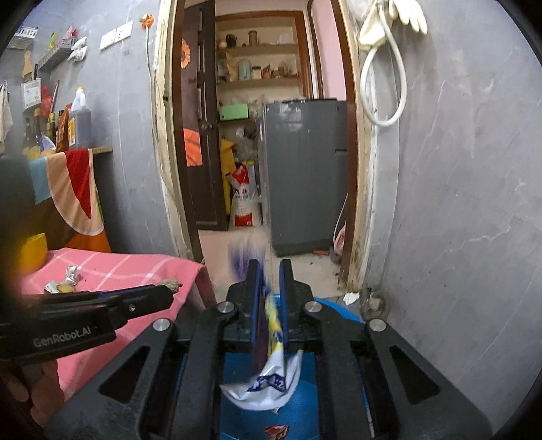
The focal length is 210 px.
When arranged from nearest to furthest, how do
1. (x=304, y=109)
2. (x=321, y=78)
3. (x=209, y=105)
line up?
1. (x=304, y=109)
2. (x=209, y=105)
3. (x=321, y=78)

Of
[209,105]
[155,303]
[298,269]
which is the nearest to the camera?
[155,303]

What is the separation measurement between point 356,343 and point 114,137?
0.856 metres

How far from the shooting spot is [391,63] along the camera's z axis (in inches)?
19.29

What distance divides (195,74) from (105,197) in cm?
110.9

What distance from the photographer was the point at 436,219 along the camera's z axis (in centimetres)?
44.7

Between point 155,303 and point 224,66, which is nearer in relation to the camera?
point 155,303

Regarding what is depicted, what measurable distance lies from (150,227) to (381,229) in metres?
0.885

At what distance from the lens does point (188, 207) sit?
77.9 cm

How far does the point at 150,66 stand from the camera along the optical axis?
503 mm

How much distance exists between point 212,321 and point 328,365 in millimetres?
45

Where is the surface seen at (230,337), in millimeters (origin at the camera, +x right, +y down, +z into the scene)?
(-14, 45, 67)

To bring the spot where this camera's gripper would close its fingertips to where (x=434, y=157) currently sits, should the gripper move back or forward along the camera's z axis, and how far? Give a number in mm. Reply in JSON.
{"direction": "forward", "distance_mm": 300}

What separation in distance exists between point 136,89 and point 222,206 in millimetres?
1102

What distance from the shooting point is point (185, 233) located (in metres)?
0.748

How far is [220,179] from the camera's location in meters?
1.480

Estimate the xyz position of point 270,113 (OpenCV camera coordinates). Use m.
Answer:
(0.014, -0.478, 0.903)

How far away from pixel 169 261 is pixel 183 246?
488 mm

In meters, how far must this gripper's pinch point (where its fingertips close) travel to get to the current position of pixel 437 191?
0.576

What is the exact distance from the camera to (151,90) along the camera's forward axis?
537 mm

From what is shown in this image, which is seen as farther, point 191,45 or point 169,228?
point 191,45

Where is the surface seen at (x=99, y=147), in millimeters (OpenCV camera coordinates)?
(-591, -238, 525)

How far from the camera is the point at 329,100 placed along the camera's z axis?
91.0 centimetres

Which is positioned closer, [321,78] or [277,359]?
[277,359]

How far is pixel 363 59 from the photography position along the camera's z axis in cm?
50.5

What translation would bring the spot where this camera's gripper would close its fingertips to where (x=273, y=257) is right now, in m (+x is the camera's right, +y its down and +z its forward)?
(0.034, 0.211, 1.076)

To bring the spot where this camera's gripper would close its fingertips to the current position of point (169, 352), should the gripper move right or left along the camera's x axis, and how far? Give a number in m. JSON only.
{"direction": "left", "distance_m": 0.036}
